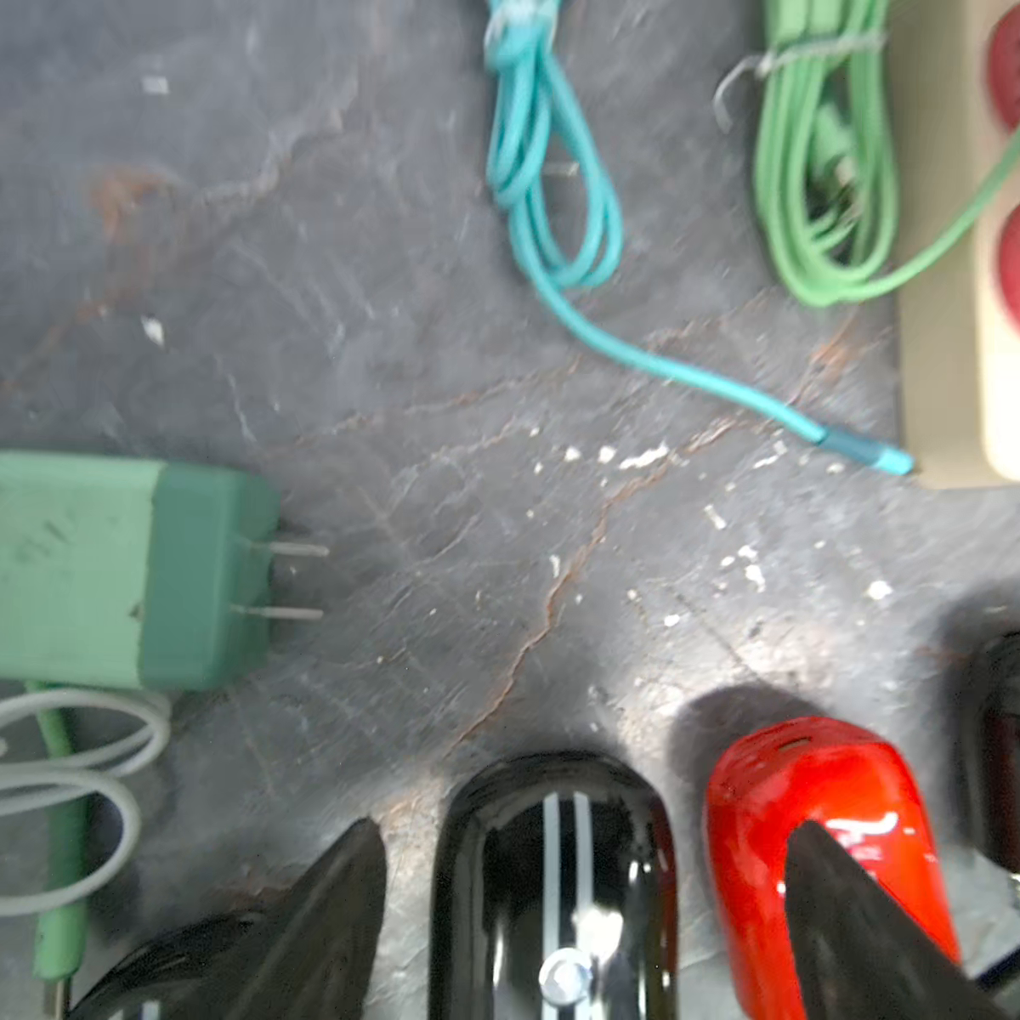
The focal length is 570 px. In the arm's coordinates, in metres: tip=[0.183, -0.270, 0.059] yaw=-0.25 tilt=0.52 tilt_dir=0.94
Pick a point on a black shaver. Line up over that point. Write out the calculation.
Black shaver: pixel (556, 885)
Spot straight below the gripper: (556, 754)
Offset right in the image ≈ -0.002 m
Offset up in the image ≈ -0.022 m
Image right, in the arm's axes = (cos(yaw), sin(yaw)) = (cos(-0.25), sin(-0.25)) = (0.969, -0.247)
Image up, in the arm's axes = (-sin(yaw), cos(yaw)) = (0.247, 0.969)
Move = offset right × image right + offset up × image up = -0.002 × (0.969, -0.247) + (-0.022) × (0.247, 0.969) = (-0.007, -0.021) m
New position = tip + move = (0.183, -0.270) + (-0.007, -0.021) = (0.176, -0.291) m
Distance to move = √((-0.007)² + (-0.021)²) = 0.022 m
Lined up to begin with (within 0.02 m)? 0.022 ≥ 0.02, so no
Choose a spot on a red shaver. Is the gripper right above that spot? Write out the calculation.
Red shaver: pixel (818, 794)
Spot straight below the gripper: (556, 754)
Offset right in the image ≈ 0.059 m
Offset up in the image ≈ -0.010 m
Image right, in the arm's axes = (cos(yaw), sin(yaw)) = (cos(-0.25), sin(-0.25)) = (0.969, -0.247)
Image up, in the arm's axes = (-sin(yaw), cos(yaw)) = (0.247, 0.969)
Move = offset right × image right + offset up × image up = 0.059 × (0.969, -0.247) + (-0.010) × (0.247, 0.969) = (0.055, -0.024) m
New position = tip + move = (0.183, -0.270) + (0.055, -0.024) = (0.238, -0.294) m
Distance to move = √(0.055² + (-0.024)²) = 0.060 m
Lined up (within 0.02 m)? 0.060 ≥ 0.02, so no
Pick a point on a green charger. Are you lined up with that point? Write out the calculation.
Green charger: pixel (111, 569)
Spot straight below the gripper: (556, 754)
Offset right in the image ≈ -0.085 m
Offset up in the image ≈ 0.040 m
Image right, in the arm's axes = (cos(yaw), sin(yaw)) = (cos(-0.25), sin(-0.25)) = (0.969, -0.247)
Image up, in the arm's axes = (-sin(yaw), cos(yaw)) = (0.247, 0.969)
Move = offset right × image right + offset up × image up = -0.085 × (0.969, -0.247) + 0.040 × (0.247, 0.969) = (-0.072, 0.060) m
New position = tip + move = (0.183, -0.270) + (-0.072, 0.060) = (0.111, -0.210) m
Distance to move = √((-0.072)² + 0.060²) = 0.094 m
Lined up (within 0.02 m)? 0.094 ≥ 0.02, so no
